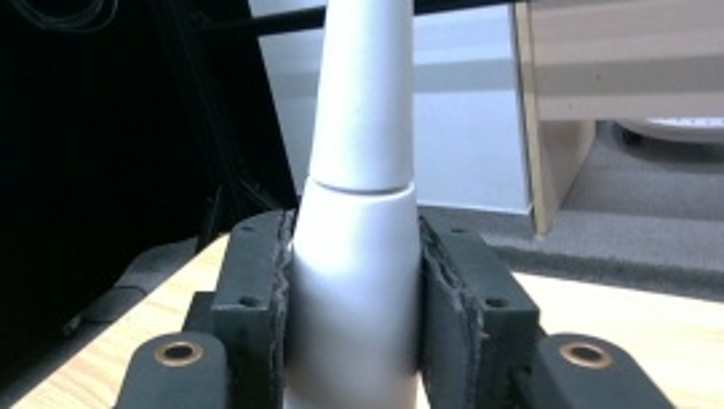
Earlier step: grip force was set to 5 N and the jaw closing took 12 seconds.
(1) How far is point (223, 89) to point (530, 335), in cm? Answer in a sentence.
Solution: distance from point (223, 89) to point (530, 335) is roughly 123.6cm
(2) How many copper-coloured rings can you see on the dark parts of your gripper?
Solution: There are two copper-coloured rings.
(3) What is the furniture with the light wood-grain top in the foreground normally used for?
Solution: Putting things on
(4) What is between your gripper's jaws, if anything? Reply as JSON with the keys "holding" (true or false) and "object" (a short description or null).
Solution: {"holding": true, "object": "smooth white tapered cylindrical object"}
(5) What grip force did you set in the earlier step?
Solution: The grip force was set to 5 N.
